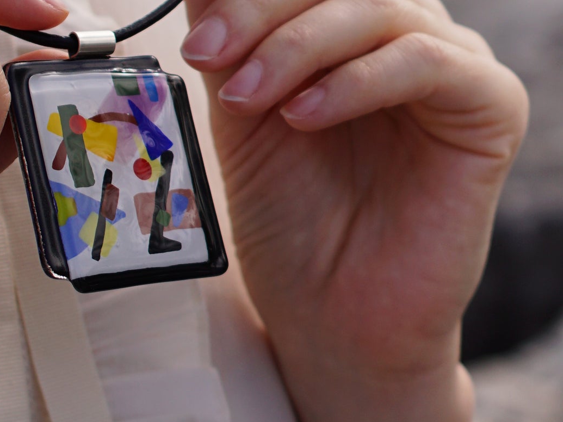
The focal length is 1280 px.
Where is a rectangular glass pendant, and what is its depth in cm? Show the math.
Pixel: (114, 173)
Endpoints: (56, 60), (166, 279)
Size in the image = √((166 − 56)² + (279 − 60)²) = 245 px
Real size ≈ 6.6 cm
Depth = focal length × real size / size in the image = 1280 × 6.6 / 245 = 34.5 cm
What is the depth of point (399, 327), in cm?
41.7
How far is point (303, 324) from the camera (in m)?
0.429
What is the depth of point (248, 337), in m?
0.438
